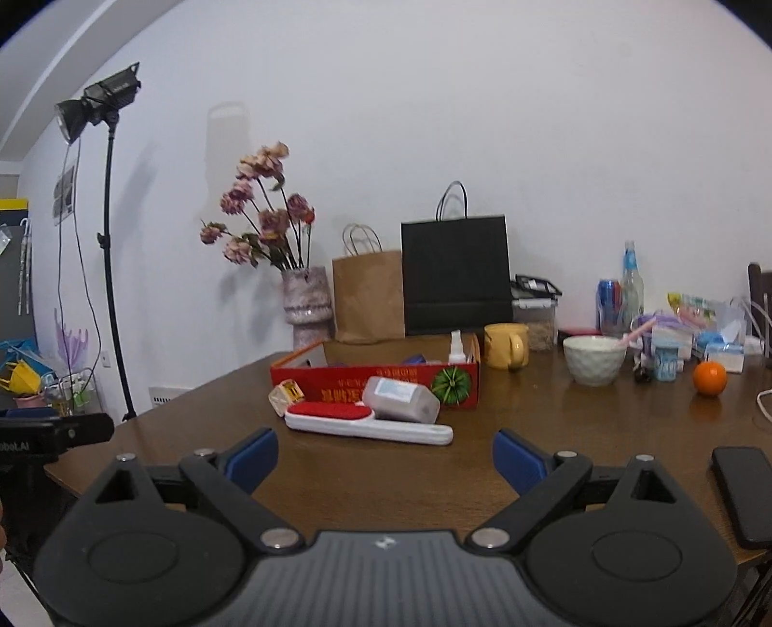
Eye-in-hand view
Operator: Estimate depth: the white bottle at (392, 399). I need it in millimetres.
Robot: Around 443mm.
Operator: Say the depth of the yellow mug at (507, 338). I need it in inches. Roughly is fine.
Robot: Around 27in.
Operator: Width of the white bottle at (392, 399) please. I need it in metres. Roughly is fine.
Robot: Around 0.05m.
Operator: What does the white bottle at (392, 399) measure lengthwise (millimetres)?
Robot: Around 102mm.
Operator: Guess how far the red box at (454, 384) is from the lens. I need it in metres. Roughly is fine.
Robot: Around 0.50m.
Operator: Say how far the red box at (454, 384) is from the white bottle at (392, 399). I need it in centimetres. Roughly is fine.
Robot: Around 11cm.
